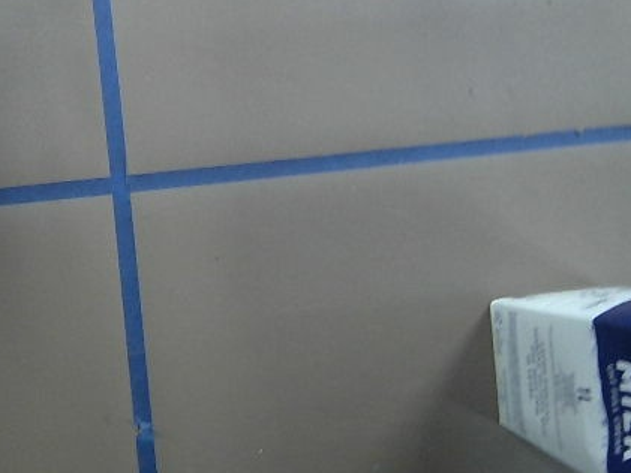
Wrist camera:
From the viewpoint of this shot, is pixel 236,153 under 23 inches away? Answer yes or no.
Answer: yes
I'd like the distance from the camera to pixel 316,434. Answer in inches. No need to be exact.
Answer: 15 inches
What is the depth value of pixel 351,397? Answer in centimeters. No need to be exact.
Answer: 40 centimeters
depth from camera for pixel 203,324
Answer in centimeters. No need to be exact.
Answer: 39 centimeters
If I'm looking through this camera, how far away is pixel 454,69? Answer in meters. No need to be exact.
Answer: 0.41 meters
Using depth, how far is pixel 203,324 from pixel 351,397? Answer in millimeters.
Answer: 93 millimeters
